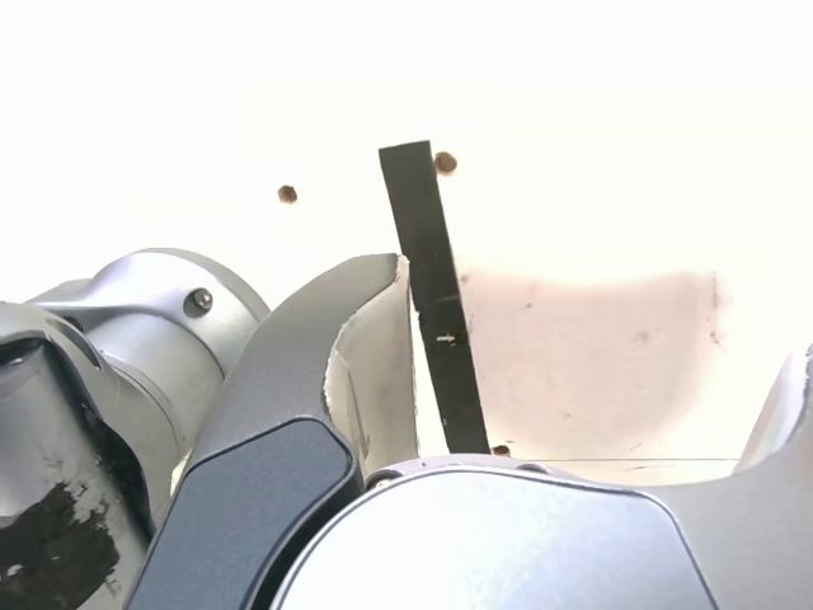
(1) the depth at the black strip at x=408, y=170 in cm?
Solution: 18.3
